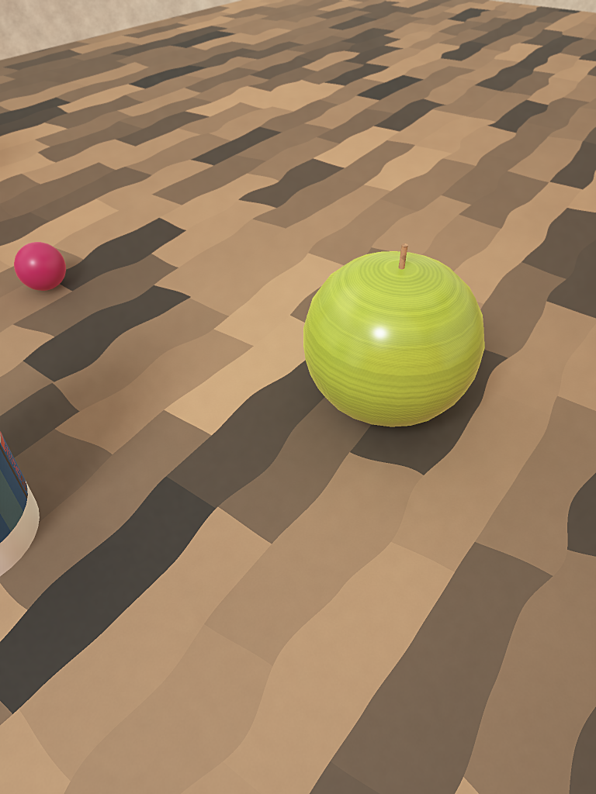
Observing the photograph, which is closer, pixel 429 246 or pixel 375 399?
pixel 375 399

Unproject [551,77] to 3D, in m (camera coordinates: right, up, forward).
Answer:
(0.294, 0.371, 0.679)

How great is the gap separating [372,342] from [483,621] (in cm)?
10.8

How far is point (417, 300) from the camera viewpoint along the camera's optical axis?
0.226 m

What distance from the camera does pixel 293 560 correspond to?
223mm

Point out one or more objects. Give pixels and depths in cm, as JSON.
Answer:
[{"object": "ball", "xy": [39, 266], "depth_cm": 33.8}]

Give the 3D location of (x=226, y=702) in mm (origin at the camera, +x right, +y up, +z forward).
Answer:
(-23, -97, 186)

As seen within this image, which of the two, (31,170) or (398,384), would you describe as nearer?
(398,384)

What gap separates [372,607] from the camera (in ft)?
0.685

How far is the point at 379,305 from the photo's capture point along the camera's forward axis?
0.743 feet

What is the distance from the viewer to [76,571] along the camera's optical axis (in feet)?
0.721

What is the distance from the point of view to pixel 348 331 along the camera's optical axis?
230mm

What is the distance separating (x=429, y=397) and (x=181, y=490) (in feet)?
0.362

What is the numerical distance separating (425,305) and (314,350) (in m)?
0.049

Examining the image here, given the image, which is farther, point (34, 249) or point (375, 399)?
point (34, 249)

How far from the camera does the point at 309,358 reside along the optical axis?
0.832 feet

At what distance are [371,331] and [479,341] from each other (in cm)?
4.8

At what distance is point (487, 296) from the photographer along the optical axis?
352mm
